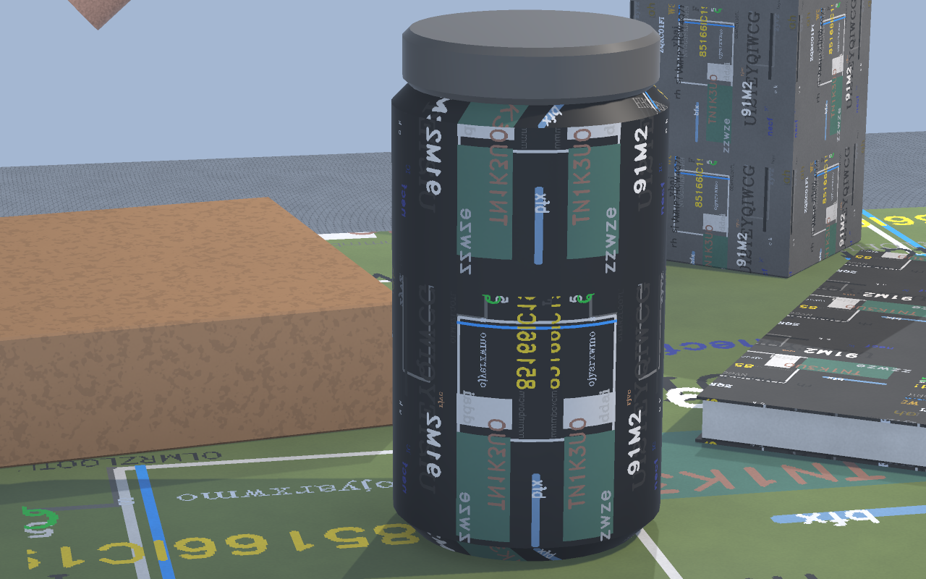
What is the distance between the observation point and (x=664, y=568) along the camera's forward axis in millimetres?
681

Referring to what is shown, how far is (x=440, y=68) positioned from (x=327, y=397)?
165 millimetres

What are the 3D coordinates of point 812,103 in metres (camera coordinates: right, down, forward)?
(0.135, -0.072, 0.977)

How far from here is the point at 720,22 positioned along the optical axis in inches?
38.26

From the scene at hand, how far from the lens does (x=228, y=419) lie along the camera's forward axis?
0.780 meters

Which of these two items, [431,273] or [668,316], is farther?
[668,316]

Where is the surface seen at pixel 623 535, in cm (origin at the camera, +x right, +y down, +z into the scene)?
(4.4, 6.7, 68.8)

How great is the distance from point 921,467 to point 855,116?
0.286 meters

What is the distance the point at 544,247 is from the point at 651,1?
348 mm

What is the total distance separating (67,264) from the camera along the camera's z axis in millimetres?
834

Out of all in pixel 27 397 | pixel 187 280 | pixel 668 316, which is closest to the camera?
pixel 27 397

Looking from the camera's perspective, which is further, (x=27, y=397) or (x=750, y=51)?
(x=750, y=51)

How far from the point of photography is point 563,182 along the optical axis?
653 mm

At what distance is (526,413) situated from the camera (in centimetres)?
66.8

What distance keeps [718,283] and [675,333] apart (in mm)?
74

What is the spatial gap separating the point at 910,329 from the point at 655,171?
0.706 feet

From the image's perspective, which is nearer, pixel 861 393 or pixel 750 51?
pixel 861 393

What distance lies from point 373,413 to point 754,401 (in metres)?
0.120

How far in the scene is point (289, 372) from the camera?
2.569ft

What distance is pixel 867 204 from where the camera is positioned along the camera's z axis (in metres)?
5.047

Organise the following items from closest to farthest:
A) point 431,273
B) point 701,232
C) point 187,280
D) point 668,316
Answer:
point 431,273
point 187,280
point 668,316
point 701,232

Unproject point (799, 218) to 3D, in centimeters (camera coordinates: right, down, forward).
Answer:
(13.1, -2.7, 98.2)

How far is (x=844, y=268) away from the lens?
938 millimetres
